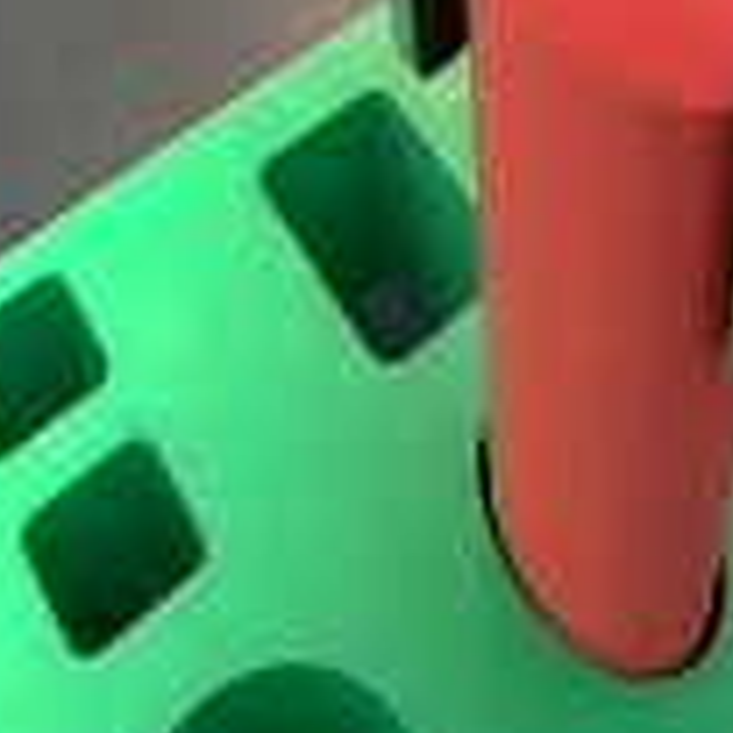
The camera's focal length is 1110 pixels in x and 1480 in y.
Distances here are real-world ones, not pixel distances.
The point at (x=330, y=174) lies at a distance from the point at (x=708, y=366) of about 14 centimeters.
The point at (x=110, y=665) lies at a distance from the point at (x=316, y=508) of about 4 centimeters.
The point at (x=167, y=494) lies at a distance from the point at (x=195, y=209) of about 5 centimeters.
In this photo, of the point at (x=110, y=665) and the point at (x=708, y=366), the one closer to the camera is the point at (x=708, y=366).
The distance between the camera and the point at (x=153, y=46) comes out to 35 centimeters.
From the lens, the point at (x=316, y=508) is about 22 centimeters away.
